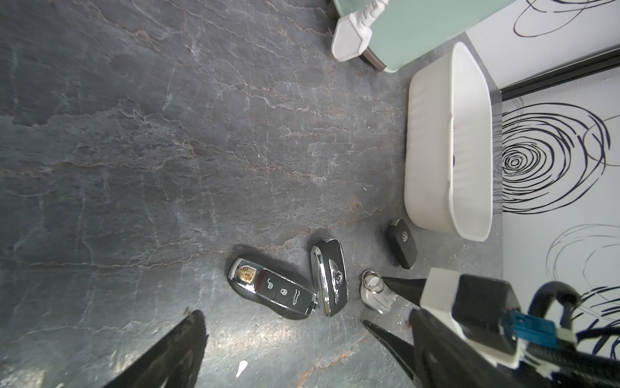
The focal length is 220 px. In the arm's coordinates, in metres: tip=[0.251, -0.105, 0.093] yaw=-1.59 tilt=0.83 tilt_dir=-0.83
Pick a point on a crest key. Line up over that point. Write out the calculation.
Crest key: pixel (271, 290)
Where the gripper would land: (243, 278)
Error right in the image ≈ 0.020 m
Error up in the image ≈ -0.011 m
Image right, in the arm's axes = (cos(yaw), sin(yaw)) = (cos(-1.59), sin(-1.59)) = (-0.019, -1.000)
Image up, in the arm's axes = (-sin(yaw), cos(yaw)) = (1.000, -0.019)
Move = error right * image right + error up * image up = 0.020 * (-0.019, -1.000) + (-0.011) * (1.000, -0.019) = (-0.011, -0.020) m
Goal = tip + move = (0.251, -0.105) + (-0.011, -0.020) = (0.240, -0.125) m
Length of the move = sqrt((-0.011)^2 + (-0.020)^2) = 0.023 m
Lined up before the move (within 0.02 m)? 0.023 >= 0.02, so no
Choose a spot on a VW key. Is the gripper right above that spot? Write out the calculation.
VW key: pixel (402, 243)
Where the gripper would land: (243, 278)
Error right in the image ≈ 0.203 m
Error up in the image ≈ 0.005 m
Image right, in the arm's axes = (cos(yaw), sin(yaw)) = (cos(-1.59), sin(-1.59)) = (-0.019, -1.000)
Image up, in the arm's axes = (-sin(yaw), cos(yaw)) = (1.000, -0.019)
Move = error right * image right + error up * image up = 0.203 * (-0.019, -1.000) + 0.005 * (1.000, -0.019) = (0.001, -0.203) m
Goal = tip + move = (0.251, -0.105) + (0.001, -0.203) = (0.252, -0.308) m
Length of the move = sqrt(0.001^2 + (-0.203)^2) = 0.203 m
Lined up (within 0.02 m)? 0.203 >= 0.02, so no
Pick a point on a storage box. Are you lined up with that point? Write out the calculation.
Storage box: pixel (426, 151)
Where the gripper would land: (243, 278)
Error right in the image ≈ 0.230 m
Error up in the image ≈ 0.114 m
Image right, in the arm's axes = (cos(yaw), sin(yaw)) = (cos(-1.59), sin(-1.59)) = (-0.019, -1.000)
Image up, in the arm's axes = (-sin(yaw), cos(yaw)) = (1.000, -0.019)
Move = error right * image right + error up * image up = 0.230 * (-0.019, -1.000) + 0.114 * (1.000, -0.019) = (0.110, -0.232) m
Goal = tip + move = (0.251, -0.105) + (0.110, -0.232) = (0.361, -0.337) m
Length of the move = sqrt(0.110^2 + (-0.232)^2) = 0.257 m
Lined up (within 0.02 m)? 0.257 >= 0.02, so no
